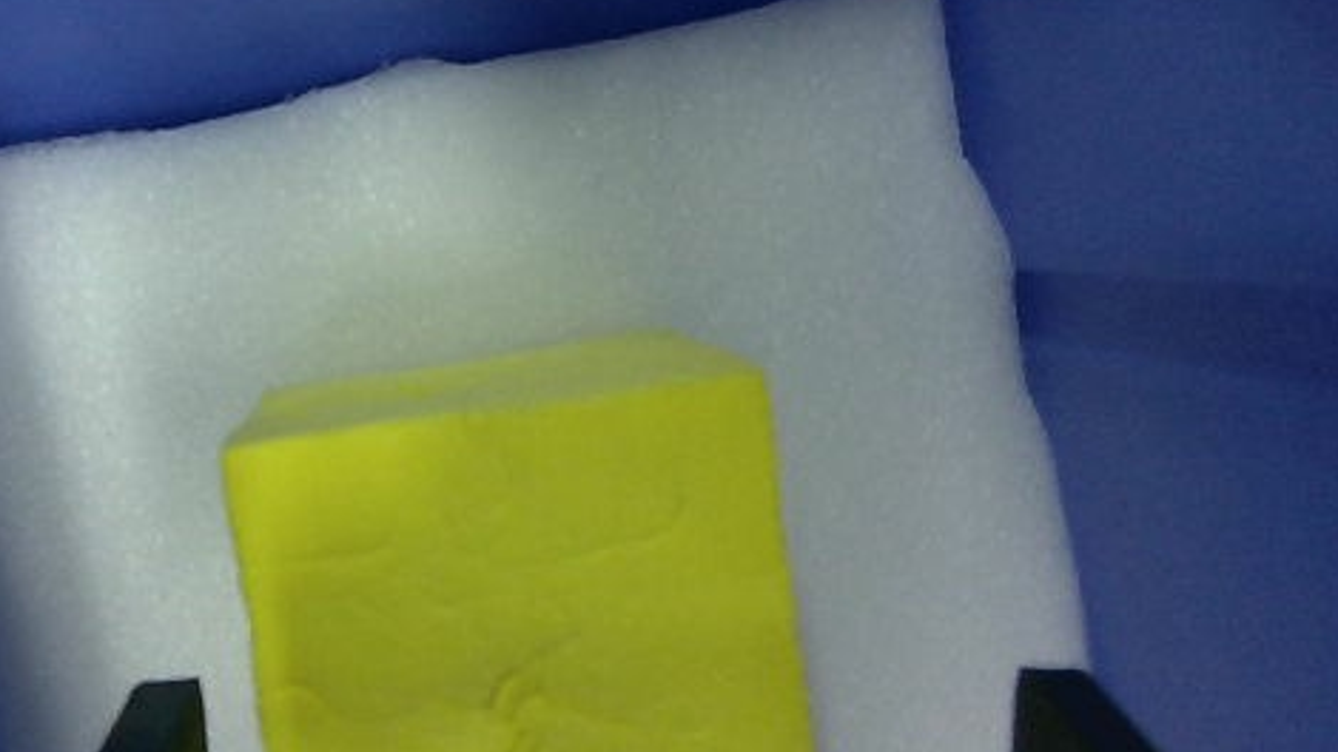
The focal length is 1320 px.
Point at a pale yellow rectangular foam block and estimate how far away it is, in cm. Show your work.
Location: (519, 585)
Edges: (258, 680), (791, 605)
Apparent size = √((791 − 258)² + (680 − 605)²) = 538 px
Actual size ≈ 5.9 cm
Depth = focal length × actual size ÷ apparent size = 1320 × 5.9 ÷ 538 = 14.5 cm
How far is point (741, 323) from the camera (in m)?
0.211
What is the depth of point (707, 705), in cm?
14.5
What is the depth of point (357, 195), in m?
0.205
